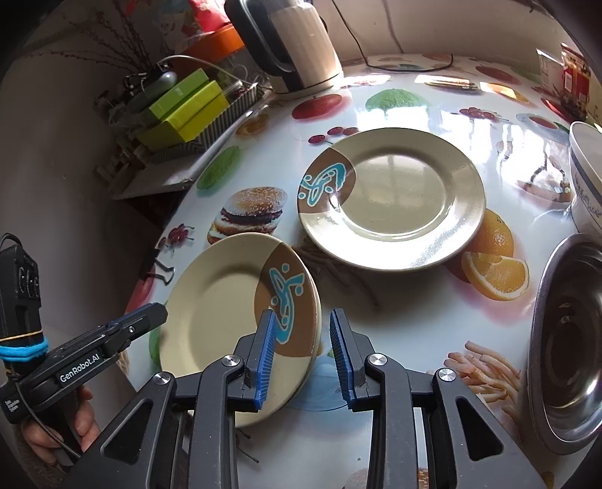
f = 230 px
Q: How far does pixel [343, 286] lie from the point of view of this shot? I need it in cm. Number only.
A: 15.5
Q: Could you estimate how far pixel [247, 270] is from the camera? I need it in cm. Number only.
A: 16.6
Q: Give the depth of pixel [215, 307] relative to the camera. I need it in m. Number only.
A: 0.167
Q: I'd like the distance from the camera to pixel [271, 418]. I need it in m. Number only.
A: 0.127
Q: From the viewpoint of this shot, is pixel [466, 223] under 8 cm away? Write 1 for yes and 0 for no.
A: 0
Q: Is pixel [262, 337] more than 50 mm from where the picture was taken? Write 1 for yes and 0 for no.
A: 1
